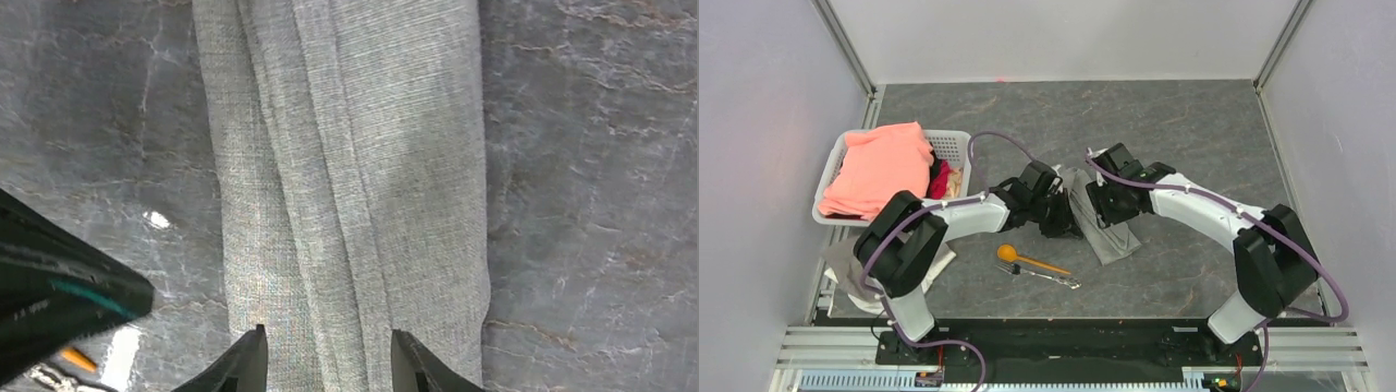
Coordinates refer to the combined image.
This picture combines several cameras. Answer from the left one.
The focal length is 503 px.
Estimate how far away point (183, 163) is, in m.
0.19
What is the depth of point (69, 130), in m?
0.19
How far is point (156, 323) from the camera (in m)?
0.22
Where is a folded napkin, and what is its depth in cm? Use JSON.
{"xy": [350, 156], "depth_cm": 16.4}
